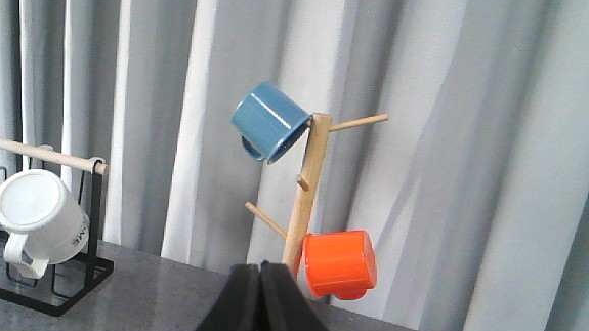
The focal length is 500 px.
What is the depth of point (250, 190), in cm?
76.3
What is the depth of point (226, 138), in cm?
73.7
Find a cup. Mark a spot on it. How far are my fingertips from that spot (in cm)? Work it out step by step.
Where the fingertips would meet: at (270, 317), depth ~ 11.7 cm
Cup: at (34, 206), depth ~ 55.0 cm
Ahead = object depth - fingertip depth = 55.0 - 11.7 = 43.3 cm
Right of the fingertips ~ -24.5 cm
Down from the fingertips ~ -0.2 cm
Total distance = sqrt(ahead**2 + right**2 + down**2) = sqrt(43.3**2 + (-24.5)**2 + (-0.2)**2) = 49.8 cm
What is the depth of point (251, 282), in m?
0.10
